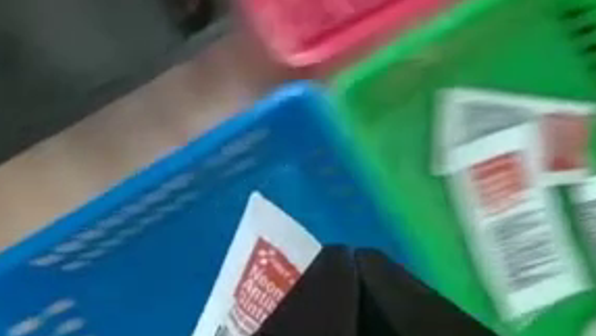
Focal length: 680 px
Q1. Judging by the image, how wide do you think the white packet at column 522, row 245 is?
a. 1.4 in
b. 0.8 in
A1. a

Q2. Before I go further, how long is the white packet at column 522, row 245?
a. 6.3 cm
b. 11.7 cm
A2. a

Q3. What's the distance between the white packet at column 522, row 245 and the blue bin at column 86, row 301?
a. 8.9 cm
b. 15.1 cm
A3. b

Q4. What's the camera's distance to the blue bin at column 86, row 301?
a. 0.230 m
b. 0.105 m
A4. a

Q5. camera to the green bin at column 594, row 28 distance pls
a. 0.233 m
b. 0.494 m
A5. a

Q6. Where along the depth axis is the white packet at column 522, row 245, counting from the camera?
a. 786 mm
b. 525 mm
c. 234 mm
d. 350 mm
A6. c

